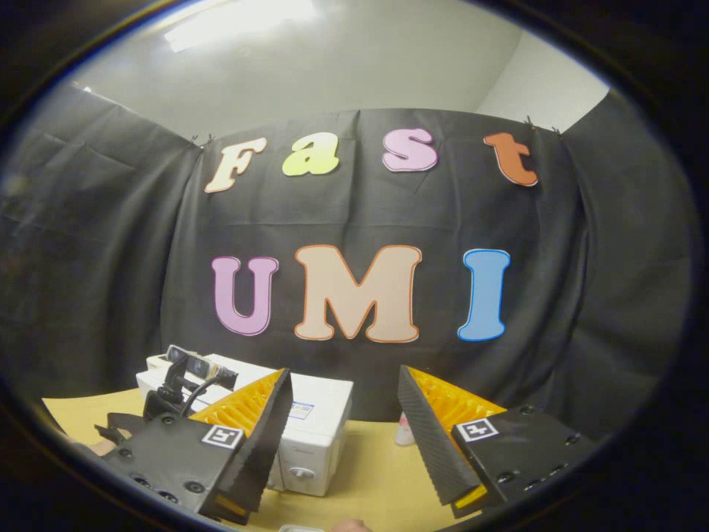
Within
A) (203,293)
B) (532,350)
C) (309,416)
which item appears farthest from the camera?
(203,293)

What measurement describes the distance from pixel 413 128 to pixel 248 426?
0.919 meters

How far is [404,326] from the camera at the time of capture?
2.030 feet

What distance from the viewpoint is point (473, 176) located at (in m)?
0.622

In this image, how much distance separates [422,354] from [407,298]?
0.188m

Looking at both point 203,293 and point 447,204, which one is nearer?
point 447,204

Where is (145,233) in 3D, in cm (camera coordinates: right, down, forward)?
(-85.9, -16.0, 67.8)

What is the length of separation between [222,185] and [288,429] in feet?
3.105

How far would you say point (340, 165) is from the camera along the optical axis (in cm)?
70.8

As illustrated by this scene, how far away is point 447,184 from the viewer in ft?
2.091

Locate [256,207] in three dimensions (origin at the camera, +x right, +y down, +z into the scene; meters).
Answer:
(-0.334, -0.229, 0.740)

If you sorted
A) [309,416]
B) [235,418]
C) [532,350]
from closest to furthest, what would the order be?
[235,418] → [309,416] → [532,350]

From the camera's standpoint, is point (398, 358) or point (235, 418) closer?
point (235, 418)

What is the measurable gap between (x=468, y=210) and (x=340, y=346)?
1.912 feet

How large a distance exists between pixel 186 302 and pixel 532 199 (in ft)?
4.301

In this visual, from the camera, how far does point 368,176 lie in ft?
2.260

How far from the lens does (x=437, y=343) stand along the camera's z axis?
23.69 inches

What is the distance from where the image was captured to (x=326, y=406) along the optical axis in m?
0.367

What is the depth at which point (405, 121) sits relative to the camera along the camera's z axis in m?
0.695

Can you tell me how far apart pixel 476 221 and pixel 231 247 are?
796 millimetres

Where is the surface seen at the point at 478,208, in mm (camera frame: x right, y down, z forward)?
(370, -192, 611)

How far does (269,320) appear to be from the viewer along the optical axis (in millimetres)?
678
